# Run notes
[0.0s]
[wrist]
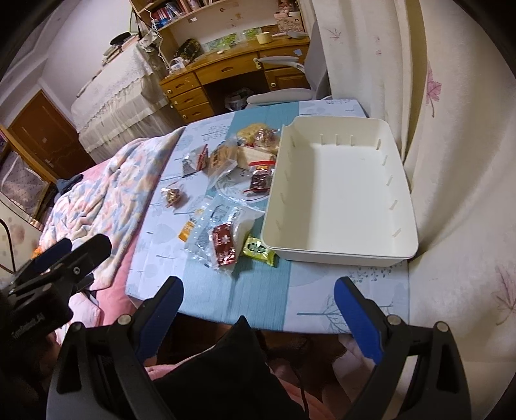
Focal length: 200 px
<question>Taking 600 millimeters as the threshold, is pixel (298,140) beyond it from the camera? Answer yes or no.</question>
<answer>no</answer>
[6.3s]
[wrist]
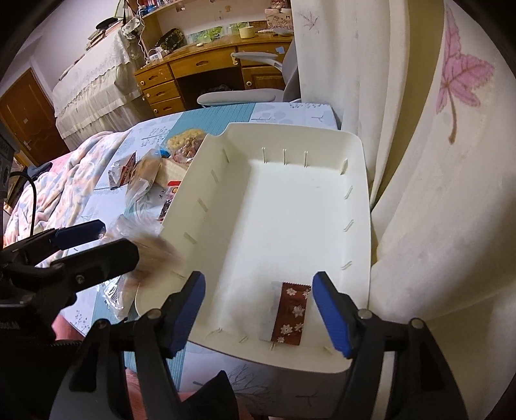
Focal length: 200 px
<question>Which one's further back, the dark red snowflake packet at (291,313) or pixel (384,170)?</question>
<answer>dark red snowflake packet at (291,313)</answer>
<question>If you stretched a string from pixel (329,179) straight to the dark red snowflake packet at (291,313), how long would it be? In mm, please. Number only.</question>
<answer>227</answer>
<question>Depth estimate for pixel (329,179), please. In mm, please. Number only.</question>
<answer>321</answer>
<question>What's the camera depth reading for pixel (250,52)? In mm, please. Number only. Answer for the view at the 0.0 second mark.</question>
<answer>922</answer>
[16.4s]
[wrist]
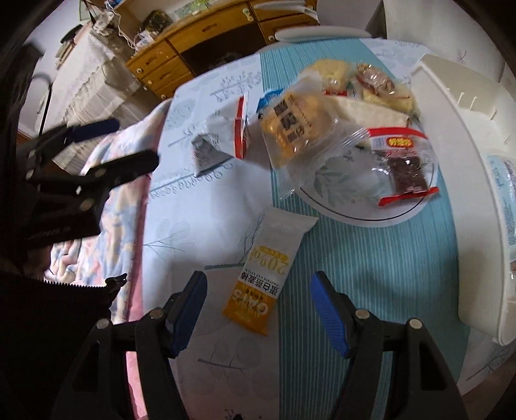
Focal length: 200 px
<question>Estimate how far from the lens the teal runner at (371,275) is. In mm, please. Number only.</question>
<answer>159</answer>
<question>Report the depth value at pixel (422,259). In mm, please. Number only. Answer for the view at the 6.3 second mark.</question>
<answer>81</answer>
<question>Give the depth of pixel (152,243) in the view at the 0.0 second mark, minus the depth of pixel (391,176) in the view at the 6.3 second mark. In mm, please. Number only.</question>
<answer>311</answer>
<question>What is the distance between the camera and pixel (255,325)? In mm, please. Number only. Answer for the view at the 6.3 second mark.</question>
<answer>234</answer>
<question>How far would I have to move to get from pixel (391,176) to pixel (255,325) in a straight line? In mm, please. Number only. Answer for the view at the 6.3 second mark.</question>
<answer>236</answer>
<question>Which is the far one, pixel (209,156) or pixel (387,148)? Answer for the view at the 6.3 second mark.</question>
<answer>pixel (209,156)</answer>
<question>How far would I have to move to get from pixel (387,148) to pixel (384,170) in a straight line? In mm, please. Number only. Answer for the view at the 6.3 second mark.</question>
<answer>24</answer>
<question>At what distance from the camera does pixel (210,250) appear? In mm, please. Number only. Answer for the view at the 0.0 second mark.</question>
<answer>363</answer>
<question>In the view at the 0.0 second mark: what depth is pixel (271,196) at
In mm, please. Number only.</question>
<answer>322</answer>
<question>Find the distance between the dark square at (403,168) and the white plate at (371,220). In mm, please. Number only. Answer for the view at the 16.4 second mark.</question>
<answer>63</answer>
